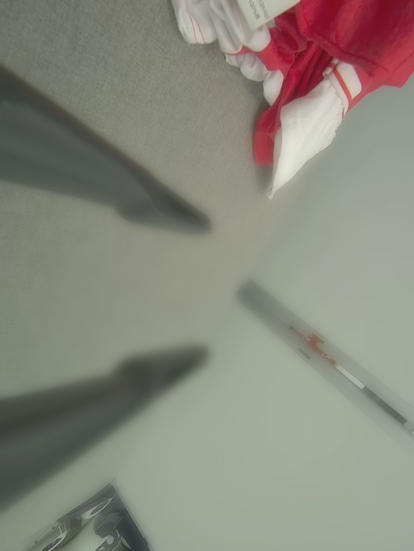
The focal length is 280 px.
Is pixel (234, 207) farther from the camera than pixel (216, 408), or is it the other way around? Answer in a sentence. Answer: Ranking pixel (234, 207) and pixel (216, 408) by depth, the farther comes out as pixel (216, 408).
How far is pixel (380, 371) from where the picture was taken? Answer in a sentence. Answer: Pixel (380, 371) sits 605 mm from the camera.
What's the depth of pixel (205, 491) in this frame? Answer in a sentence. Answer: Pixel (205, 491) is at a depth of 862 mm.
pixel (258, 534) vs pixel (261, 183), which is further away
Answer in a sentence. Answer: When pixel (258, 534) and pixel (261, 183) are compared by camera distance, the farther is pixel (258, 534).
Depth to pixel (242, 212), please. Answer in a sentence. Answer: The estimated depth of pixel (242, 212) from the camera is 349 mm.
